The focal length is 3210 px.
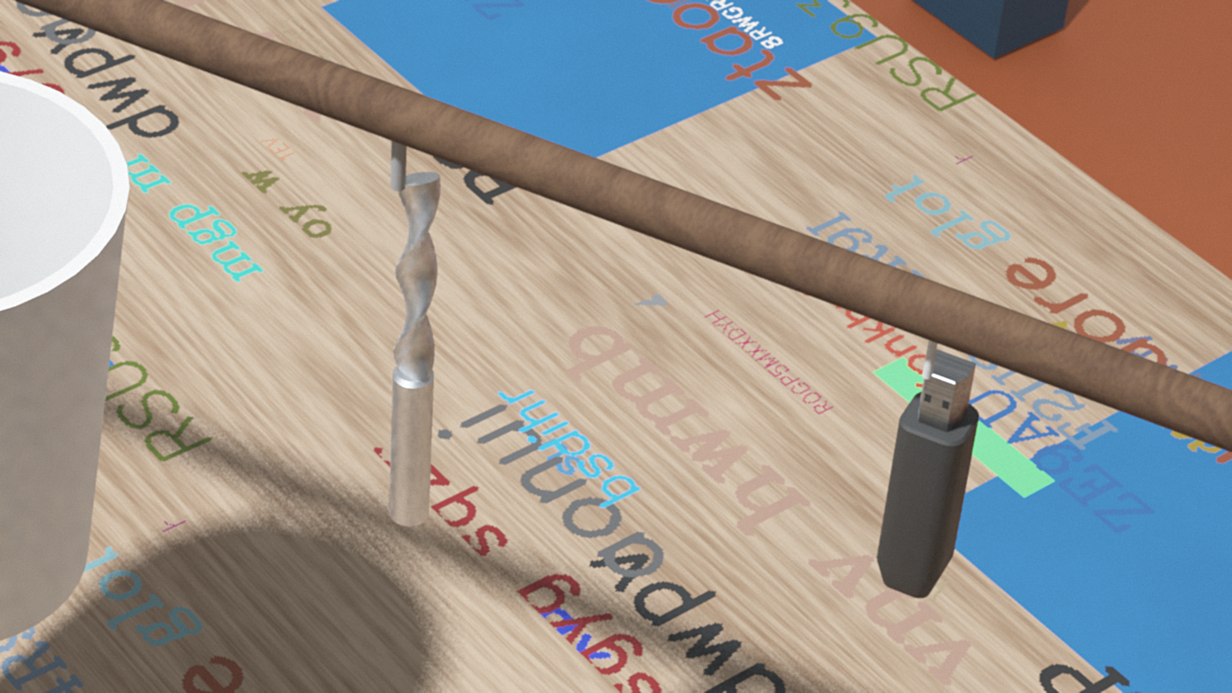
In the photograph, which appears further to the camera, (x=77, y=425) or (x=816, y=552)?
(x=816, y=552)

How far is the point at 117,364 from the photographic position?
2.809 feet

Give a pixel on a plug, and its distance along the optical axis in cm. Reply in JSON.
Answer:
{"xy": [928, 479], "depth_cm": 58.9}

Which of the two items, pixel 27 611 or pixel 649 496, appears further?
pixel 649 496

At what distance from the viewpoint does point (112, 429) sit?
0.84 m

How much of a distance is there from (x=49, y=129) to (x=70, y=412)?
0.06 metres

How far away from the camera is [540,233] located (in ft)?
2.98

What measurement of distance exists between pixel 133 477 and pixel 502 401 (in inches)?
3.96

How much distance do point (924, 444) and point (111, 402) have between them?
1.057ft

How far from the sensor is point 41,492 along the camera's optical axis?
647 millimetres

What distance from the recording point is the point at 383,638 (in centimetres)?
78.6

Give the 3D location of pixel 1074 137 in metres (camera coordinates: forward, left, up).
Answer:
(2.182, -0.312, 0.142)

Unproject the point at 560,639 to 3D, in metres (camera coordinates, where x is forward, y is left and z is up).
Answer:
(0.790, 0.014, -0.072)

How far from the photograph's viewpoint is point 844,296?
1.869 ft

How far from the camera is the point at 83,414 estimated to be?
645 mm

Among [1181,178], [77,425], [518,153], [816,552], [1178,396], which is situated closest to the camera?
[1178,396]

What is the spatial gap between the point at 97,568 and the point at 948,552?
0.27 metres

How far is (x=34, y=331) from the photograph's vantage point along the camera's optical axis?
61.1cm
